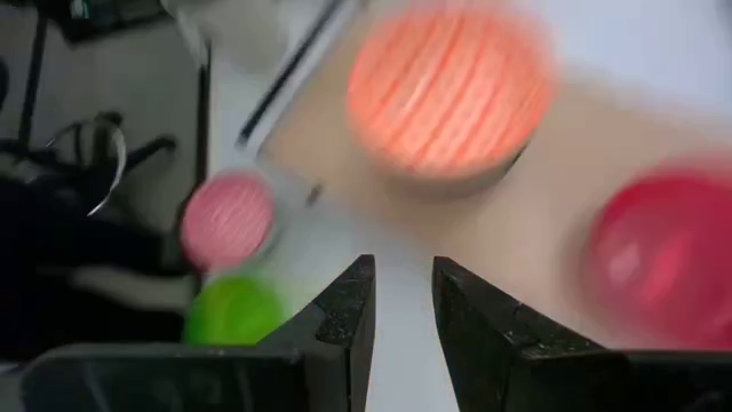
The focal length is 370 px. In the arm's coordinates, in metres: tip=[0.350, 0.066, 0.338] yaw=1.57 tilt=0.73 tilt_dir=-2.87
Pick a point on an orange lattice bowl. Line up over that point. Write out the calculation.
Orange lattice bowl: at (451, 86)
Spot straight below the gripper: (441, 312)
Offset right in the picture ≈ 0.019 m
Offset up in the picture ≈ 0.110 m
Picture right, in the arm's axes = (cos(yaw), sin(yaw)) = (cos(1.57), sin(1.57)) = (0.001, 1.000)
Picture up, in the arm's axes = (-sin(yaw), cos(yaw)) = (-1.000, 0.001)
Move = offset right · picture right + offset up · picture up = 0.019 · (0.001, 1.000) + 0.110 · (-1.000, 0.001) = (-0.110, 0.019) m
New position = tip + move = (0.350, 0.066) + (-0.110, 0.019) = (0.240, 0.085) m
Distance to move = √((-0.110)² + 0.019²) = 0.112 m
Lined up before moving (within 0.02 m)? 0.112 ≥ 0.02, so no
